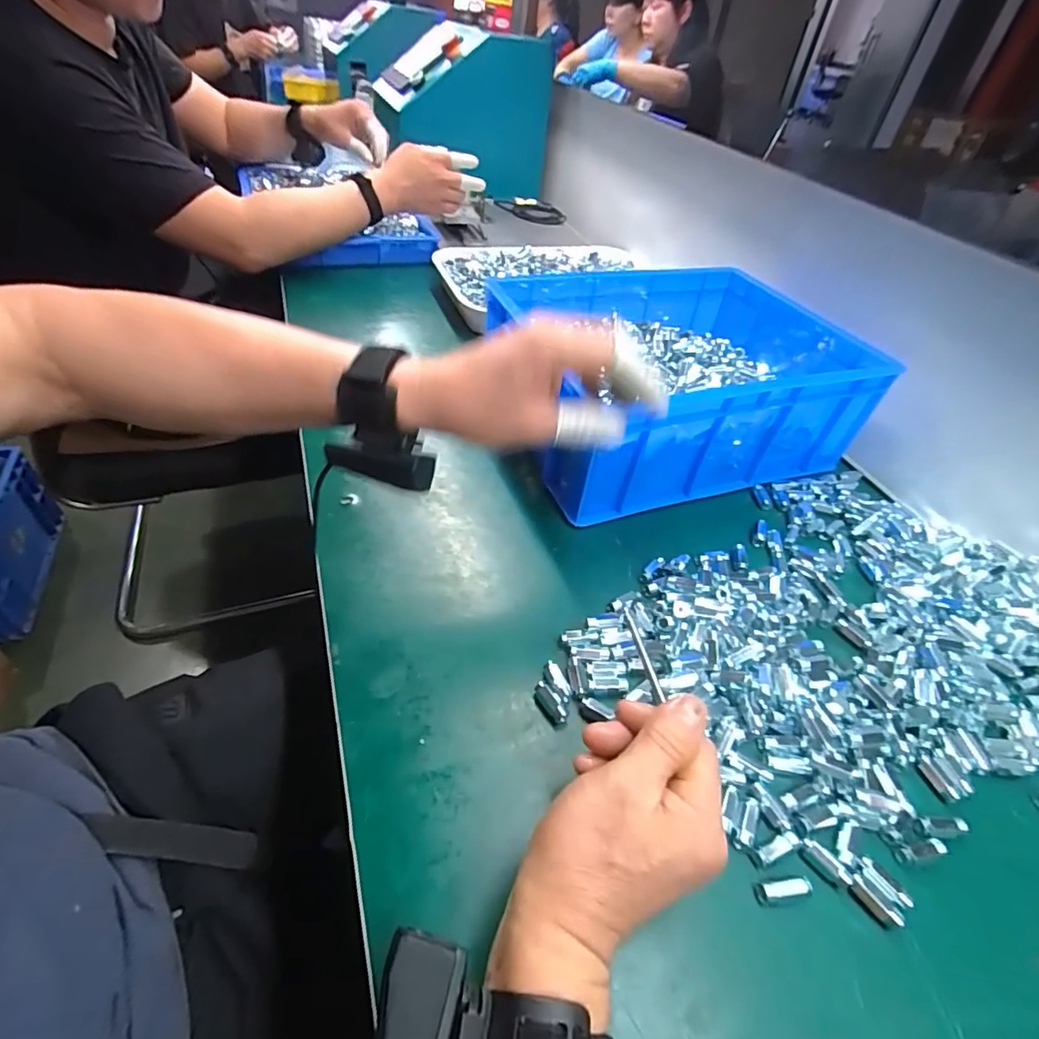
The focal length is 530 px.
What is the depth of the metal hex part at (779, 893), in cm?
29.1
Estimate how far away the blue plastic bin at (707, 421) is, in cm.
57.4
